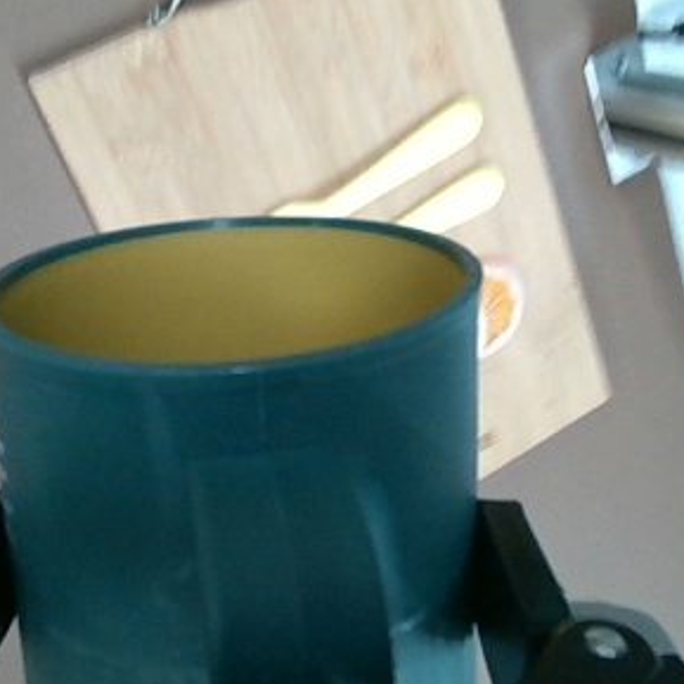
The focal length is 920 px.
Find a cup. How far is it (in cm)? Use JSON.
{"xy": [233, 401], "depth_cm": 10.4}
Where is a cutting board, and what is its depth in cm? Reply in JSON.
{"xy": [242, 105], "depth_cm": 44.8}
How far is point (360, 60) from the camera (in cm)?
46.5
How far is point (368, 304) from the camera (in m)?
0.165
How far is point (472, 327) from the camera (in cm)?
12.6
